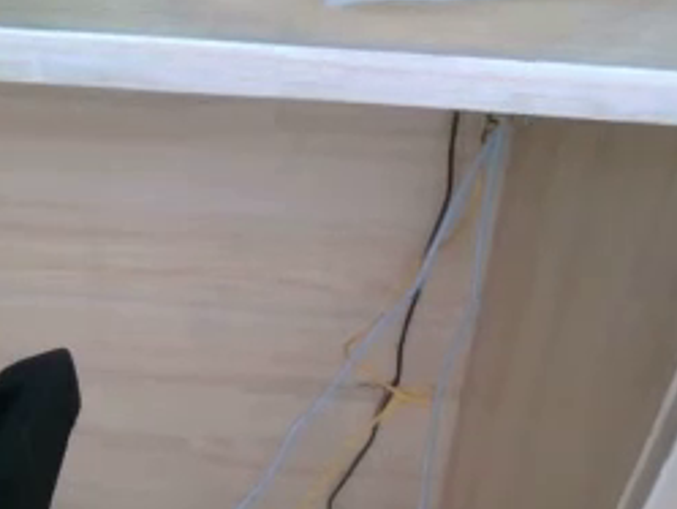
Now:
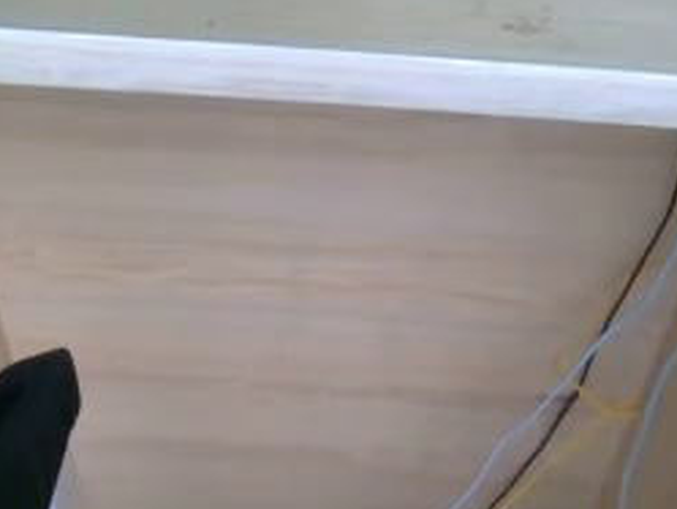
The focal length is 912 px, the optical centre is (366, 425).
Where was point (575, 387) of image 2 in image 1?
[393, 372]
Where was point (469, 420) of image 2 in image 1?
[294, 407]
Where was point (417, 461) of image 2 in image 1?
[251, 448]
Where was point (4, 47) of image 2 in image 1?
out of view
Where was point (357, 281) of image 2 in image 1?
[153, 265]
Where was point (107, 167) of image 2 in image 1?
out of view
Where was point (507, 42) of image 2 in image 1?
out of view
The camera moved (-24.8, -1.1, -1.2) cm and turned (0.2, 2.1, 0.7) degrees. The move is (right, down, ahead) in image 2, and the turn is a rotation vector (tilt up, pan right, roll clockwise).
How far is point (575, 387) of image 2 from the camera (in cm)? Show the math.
Same point in image 1: (393, 372)
Lens distortion: small
With the camera's turn undone = (393, 372) rotated by (-0.2, -2.1, -0.7) degrees = (359, 375)
Shift in x = 359 − 575 = -216 px
Pixels from centre = 359 − 366 = -7 px
Depth = (focal length × move right − pixels from centre × move ahead) ÷ shift = (912 × (-24.8) − (-7) × (-1.2)) ÷ (-216) = (-22617.6 − 8.4) ÷ (-216) = -22626 ÷ (-216) = 104.8 cm
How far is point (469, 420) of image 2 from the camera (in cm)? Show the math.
Same point in image 1: (294, 407)
Lens distortion: small
With the camera's turn undone = (294, 407) rotated by (-0.2, -2.1, -0.7) degrees = (260, 411)
Shift in x = 260 − 469 = -209 px
Pixels from centre = 260 − 366 = -106 px
Depth = (focal length × move right − pixels from centre × move ahead) ÷ shift = (912 × (-24.8) − (-106) × (-1.2)) ÷ (-209) = (-22617.6 − 127.2) ÷ (-209) = -22744.8 ÷ (-209) = 108.8 cm
